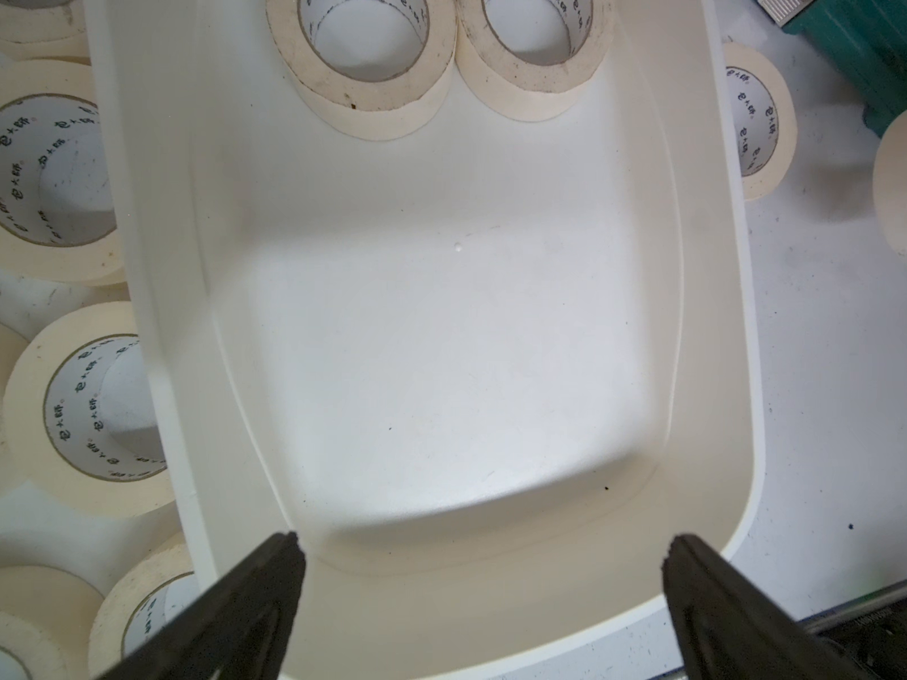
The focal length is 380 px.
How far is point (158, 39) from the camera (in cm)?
20.4
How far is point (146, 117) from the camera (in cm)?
18.8
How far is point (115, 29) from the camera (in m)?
0.176
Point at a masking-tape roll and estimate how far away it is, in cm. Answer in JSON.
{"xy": [76, 400], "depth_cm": 23.1}
